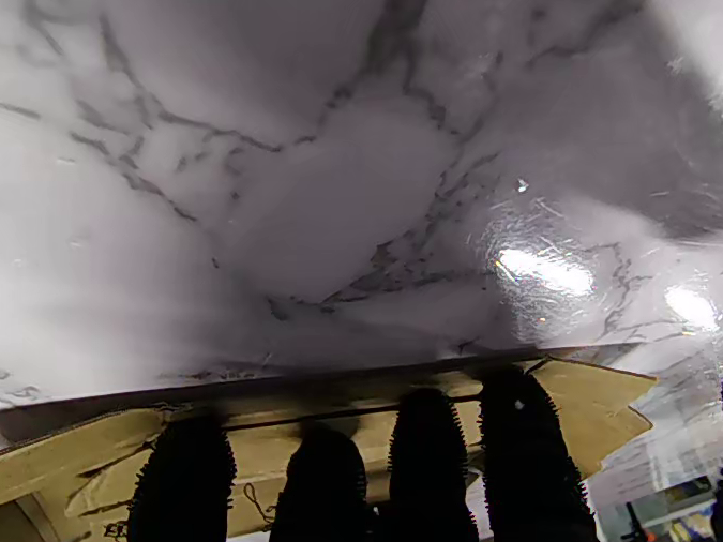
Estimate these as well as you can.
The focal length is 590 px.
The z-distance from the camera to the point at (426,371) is 5.7 inches.
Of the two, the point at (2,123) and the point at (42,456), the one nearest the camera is the point at (2,123).
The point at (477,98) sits 3.0 inches from the camera.
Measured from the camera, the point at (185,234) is 3.5 inches away.
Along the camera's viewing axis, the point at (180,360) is 4.9 inches out.
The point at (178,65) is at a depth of 2.5 inches.
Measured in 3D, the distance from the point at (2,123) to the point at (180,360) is 2.6 inches.
